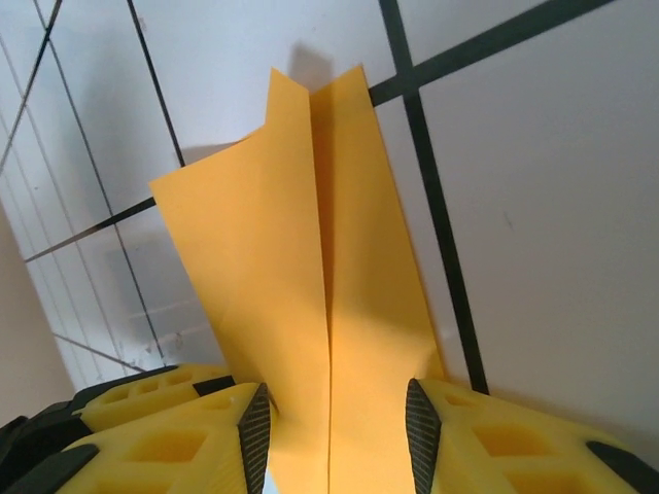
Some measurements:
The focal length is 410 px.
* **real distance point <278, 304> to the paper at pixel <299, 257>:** 2 cm
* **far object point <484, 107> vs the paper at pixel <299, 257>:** The paper at pixel <299, 257>
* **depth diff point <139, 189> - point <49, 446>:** 4 cm
